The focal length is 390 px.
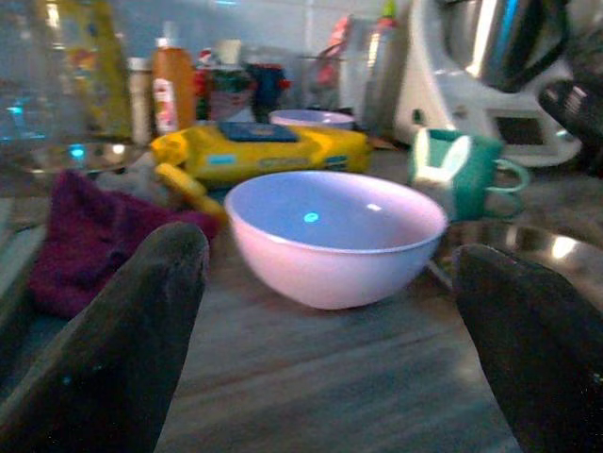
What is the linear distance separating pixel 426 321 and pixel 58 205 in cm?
25.3

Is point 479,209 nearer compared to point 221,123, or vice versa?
point 479,209

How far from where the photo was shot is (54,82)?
0.534m

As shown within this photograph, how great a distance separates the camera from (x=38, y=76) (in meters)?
0.530

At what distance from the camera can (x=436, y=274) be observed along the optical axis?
247 millimetres

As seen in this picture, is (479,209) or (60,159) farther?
(60,159)

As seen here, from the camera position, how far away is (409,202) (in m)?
0.283

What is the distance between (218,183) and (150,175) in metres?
0.068

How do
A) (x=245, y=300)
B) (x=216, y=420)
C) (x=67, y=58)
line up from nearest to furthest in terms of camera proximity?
(x=216, y=420), (x=245, y=300), (x=67, y=58)

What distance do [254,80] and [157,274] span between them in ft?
1.940

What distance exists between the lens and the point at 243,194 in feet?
0.853

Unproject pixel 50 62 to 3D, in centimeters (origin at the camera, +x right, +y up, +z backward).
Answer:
(-36.3, 23.4, -52.6)

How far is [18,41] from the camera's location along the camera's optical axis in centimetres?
52.4

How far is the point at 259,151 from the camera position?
0.416m

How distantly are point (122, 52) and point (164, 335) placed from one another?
0.618 m

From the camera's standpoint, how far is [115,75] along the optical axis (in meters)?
0.555

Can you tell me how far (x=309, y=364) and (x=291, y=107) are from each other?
1.880 feet

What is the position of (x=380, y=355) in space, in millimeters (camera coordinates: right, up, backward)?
(40, -70, -212)

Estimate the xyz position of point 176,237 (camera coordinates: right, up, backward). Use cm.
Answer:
(-3.0, -0.2, -8.7)

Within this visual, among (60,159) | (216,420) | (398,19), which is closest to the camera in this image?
(216,420)

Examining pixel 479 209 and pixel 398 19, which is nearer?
pixel 479 209

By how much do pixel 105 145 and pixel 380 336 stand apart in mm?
424

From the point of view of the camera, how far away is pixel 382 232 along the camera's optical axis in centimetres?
28.5
